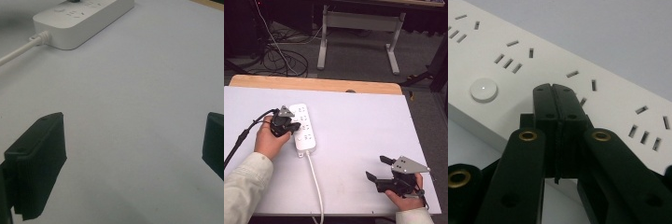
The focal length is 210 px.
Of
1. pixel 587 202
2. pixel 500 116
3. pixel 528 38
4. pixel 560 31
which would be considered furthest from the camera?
pixel 560 31

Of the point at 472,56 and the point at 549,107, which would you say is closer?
the point at 549,107

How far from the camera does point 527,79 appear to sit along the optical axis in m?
0.12

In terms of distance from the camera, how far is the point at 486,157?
12.9 cm

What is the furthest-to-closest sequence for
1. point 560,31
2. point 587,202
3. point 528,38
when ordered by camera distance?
point 560,31
point 528,38
point 587,202

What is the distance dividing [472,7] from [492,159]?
0.343 feet

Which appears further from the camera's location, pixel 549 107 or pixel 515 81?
pixel 515 81

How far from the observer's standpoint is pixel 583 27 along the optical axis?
0.19m

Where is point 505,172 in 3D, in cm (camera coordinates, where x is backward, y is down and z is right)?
(-5.9, 1.7, -1.5)

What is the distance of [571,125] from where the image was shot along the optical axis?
0.268ft

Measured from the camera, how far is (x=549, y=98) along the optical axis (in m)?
0.10

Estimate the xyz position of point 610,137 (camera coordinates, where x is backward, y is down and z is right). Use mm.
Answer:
(-79, 9, 18)

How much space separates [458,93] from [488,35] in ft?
0.15

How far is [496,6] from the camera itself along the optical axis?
0.628 feet

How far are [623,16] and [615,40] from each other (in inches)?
1.27

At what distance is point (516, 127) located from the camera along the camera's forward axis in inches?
4.18

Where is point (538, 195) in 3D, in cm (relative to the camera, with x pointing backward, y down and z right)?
(-5.2, 2.1, -0.5)

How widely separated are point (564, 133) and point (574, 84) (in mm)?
48

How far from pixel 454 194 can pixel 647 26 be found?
206mm

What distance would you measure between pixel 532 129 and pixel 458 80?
65mm

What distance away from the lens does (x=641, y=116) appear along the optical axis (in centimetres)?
11.9

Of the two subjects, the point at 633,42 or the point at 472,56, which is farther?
the point at 633,42

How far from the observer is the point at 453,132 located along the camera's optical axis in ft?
0.44
